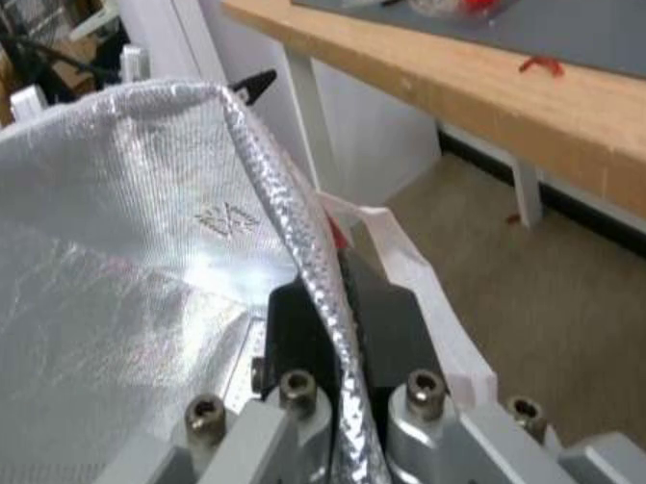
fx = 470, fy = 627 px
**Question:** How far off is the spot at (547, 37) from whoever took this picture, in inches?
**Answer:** Approximately 10.3 inches.

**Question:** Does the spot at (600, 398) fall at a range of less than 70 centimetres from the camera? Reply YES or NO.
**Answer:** NO

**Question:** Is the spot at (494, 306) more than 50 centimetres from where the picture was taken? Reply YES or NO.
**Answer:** YES

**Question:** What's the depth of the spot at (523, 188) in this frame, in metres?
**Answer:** It's 1.238 metres away.

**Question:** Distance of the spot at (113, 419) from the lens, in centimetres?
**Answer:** It's about 19.3 centimetres away.

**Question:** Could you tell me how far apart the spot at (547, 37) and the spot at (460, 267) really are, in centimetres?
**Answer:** roughly 106.0 centimetres

